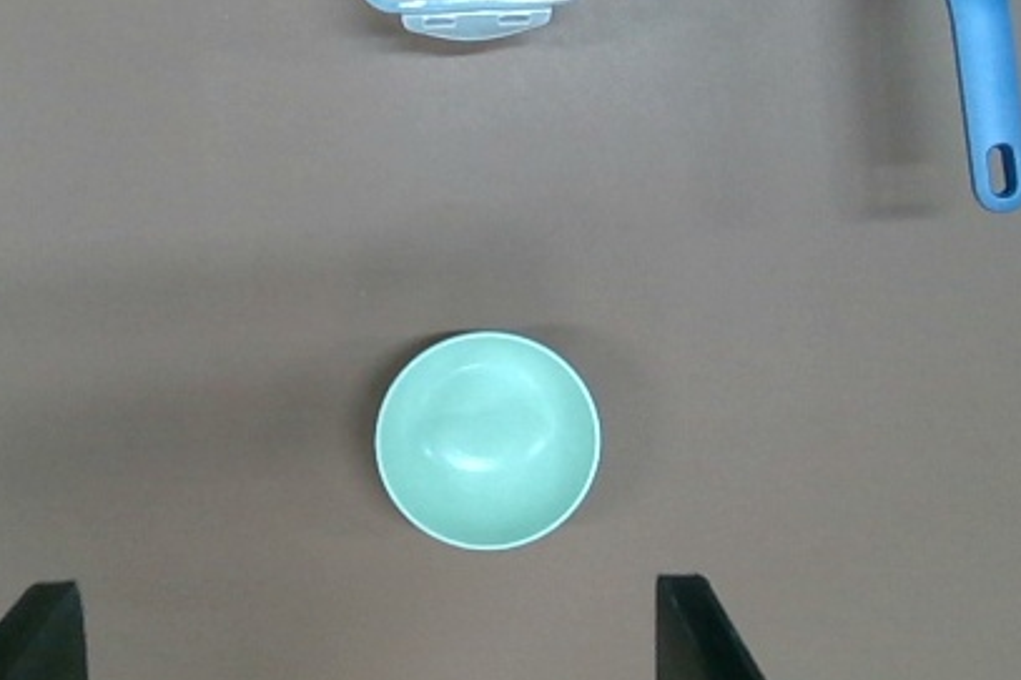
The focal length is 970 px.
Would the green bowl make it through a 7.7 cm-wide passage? no
